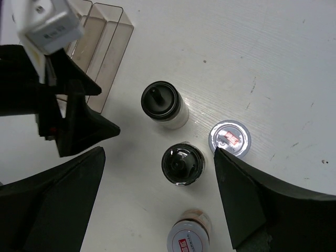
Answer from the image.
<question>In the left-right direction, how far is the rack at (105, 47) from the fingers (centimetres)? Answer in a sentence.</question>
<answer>The side-to-side move that centers the gripper on the rack at (105, 47) is 14.6 cm to the left.</answer>
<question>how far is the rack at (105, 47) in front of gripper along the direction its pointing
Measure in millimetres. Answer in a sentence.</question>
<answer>The forward offset of the rack at (105, 47) from the gripper's fingertips along the gripper's pointing direction is 379 mm.</answer>
